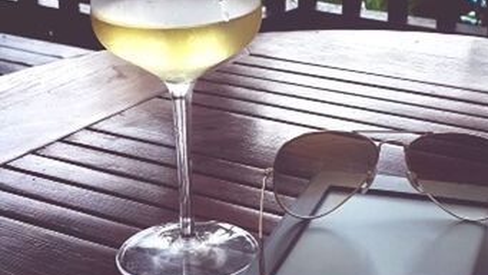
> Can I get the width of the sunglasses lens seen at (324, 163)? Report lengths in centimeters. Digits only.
5.6
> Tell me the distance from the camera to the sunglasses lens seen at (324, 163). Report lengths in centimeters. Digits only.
71.1
